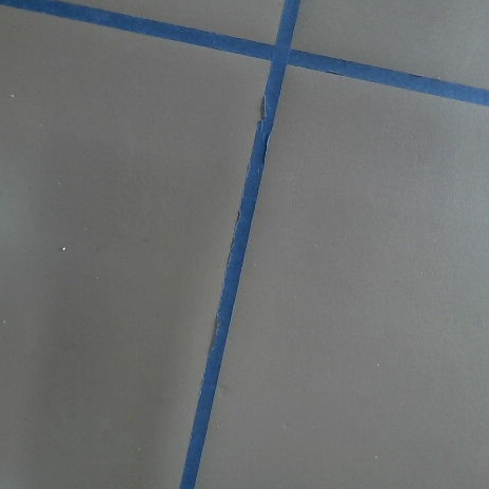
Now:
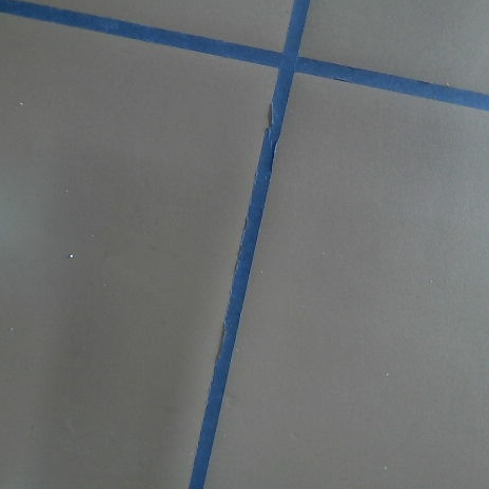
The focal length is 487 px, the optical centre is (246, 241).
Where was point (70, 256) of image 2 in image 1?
[62, 249]
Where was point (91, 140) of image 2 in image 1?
[83, 132]
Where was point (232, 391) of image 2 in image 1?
[225, 382]
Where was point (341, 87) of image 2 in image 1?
[334, 80]
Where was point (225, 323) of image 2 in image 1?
[217, 315]
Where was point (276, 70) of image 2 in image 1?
[269, 62]
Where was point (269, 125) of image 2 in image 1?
[261, 118]
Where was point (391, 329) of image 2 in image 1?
[382, 320]
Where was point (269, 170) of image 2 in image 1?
[261, 162]
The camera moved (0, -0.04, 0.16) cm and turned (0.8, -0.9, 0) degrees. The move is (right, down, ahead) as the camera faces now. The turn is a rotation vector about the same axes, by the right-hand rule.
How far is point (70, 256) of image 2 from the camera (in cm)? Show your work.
Match in image 1: (62, 249)
Lens distortion: small
With the camera's turn undone = (62, 249) rotated by (-0.8, 0.9, 0) degrees = (71, 256)
Shift in x = 71 − 70 = 1 px, too small to triangulate
Depth by eye ≈ 33.3 cm
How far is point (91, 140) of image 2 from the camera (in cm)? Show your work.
Match in image 1: (83, 132)
Lens distortion: small
With the camera's turn undone = (83, 132) rotated by (-0.8, 0.9, 0) degrees = (92, 140)
Shift in x = 92 − 91 = 1 px, too small to triangulate
Depth by eye ≈ 32.9 cm
